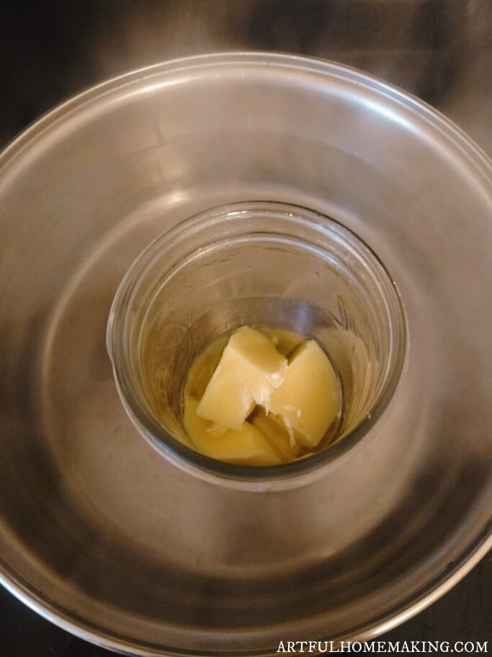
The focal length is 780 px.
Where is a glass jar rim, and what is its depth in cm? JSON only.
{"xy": [215, 465], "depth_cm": 20.8}
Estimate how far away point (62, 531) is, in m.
0.244
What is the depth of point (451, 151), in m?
0.271
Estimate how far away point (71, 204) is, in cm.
28.8
